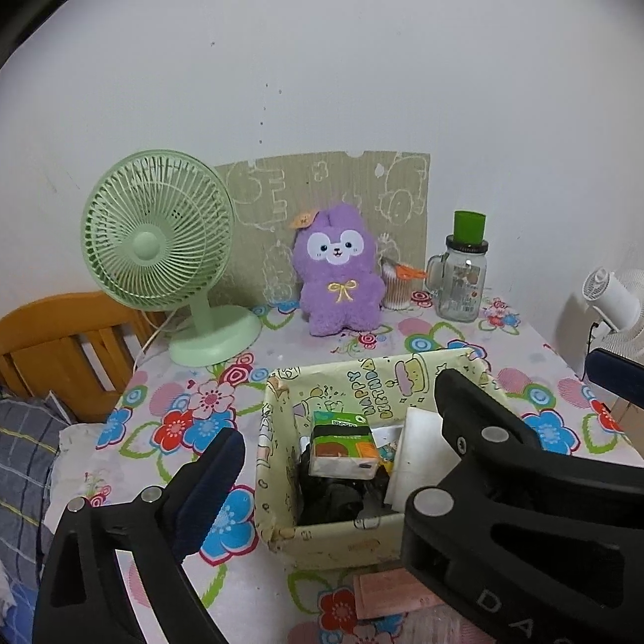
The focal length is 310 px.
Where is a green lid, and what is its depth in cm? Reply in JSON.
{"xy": [469, 224], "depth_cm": 42.7}
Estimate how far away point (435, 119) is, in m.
0.431
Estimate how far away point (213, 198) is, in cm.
29.2
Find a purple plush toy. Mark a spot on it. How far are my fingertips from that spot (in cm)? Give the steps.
Where the fingertips would meet: pixel (360, 425), depth ~ 13.1 cm
Purple plush toy: pixel (334, 253), depth ~ 46.0 cm
Forward = object depth - fingertip depth = 46.0 - 13.1 = 32.9 cm
Right of the fingertips ~ -4.1 cm
Down from the fingertips ~ -17.9 cm
Total distance = sqrt(forward**2 + right**2 + down**2) = sqrt(32.9**2 + (-4.1)**2 + (-17.9)**2) = 37.7 cm
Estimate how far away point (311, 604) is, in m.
0.174
